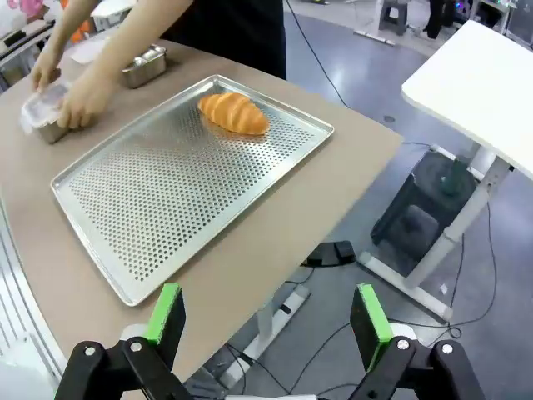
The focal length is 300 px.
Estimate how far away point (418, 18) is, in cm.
323.1
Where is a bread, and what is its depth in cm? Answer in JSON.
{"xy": [230, 110], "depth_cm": 47.0}
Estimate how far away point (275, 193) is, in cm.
41.6
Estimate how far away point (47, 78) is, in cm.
55.3
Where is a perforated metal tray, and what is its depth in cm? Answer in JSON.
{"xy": [154, 192], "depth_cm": 42.4}
